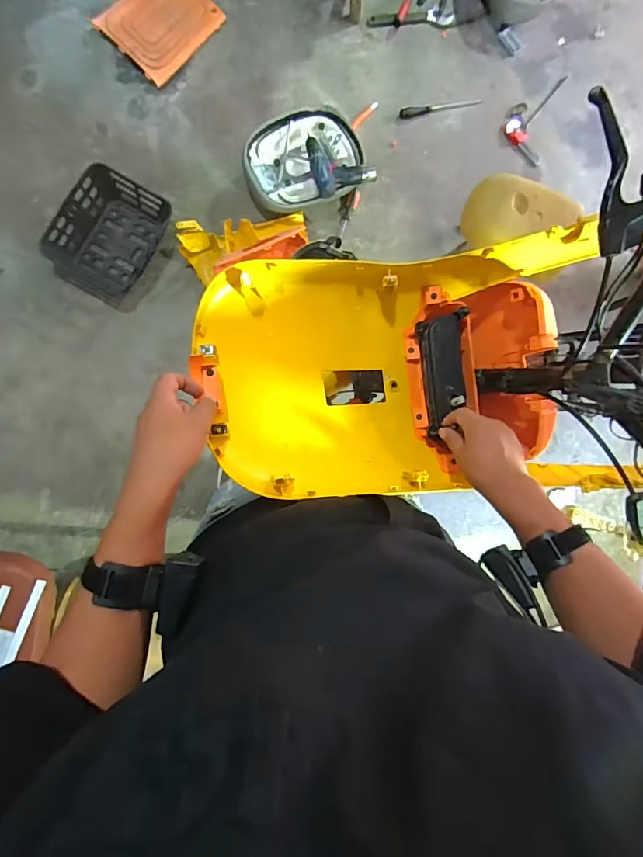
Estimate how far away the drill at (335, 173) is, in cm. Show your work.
Endpoints: (305, 142), (376, 179)
Physical span ~ 23.5 cm
Span in pixels = sqrt((376 - 305)**2 + (179 - 142)**2) = 80 px
Focal length ~ 440 px
Depth = focal length * physical span / span in pixels = 440 * 23.5 / 80 = 129.2 cm
